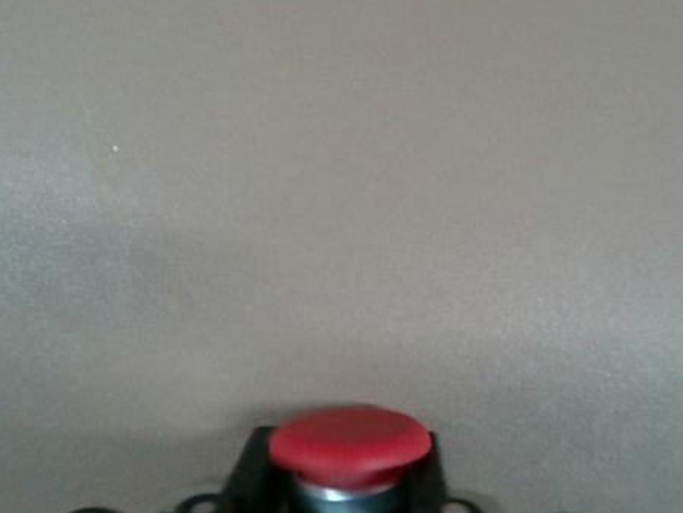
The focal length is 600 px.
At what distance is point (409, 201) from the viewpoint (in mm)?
167

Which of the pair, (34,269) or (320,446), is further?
(34,269)

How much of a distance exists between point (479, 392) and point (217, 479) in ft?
0.243

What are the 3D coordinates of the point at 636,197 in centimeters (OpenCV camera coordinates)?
(8.7, -1.7, 17.0)

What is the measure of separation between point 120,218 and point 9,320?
3.8cm

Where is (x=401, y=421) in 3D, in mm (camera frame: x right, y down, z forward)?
(15, 41, 148)

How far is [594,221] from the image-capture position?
0.169m

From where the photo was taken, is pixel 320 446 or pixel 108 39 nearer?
pixel 320 446

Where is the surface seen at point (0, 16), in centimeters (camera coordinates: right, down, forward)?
(-9.2, -6.5, 16.7)

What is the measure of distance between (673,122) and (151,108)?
0.152 metres

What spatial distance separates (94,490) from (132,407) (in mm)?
23

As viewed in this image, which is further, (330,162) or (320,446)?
(330,162)

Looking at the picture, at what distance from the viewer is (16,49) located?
166mm

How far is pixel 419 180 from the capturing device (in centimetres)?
16.8

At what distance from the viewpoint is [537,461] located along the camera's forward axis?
161mm

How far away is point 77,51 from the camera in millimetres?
167

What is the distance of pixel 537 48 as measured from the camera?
17.3 centimetres

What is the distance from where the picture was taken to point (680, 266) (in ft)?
0.553

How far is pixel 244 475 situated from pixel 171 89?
0.103m

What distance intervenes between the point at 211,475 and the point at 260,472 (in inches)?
1.01

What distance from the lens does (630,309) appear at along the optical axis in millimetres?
166
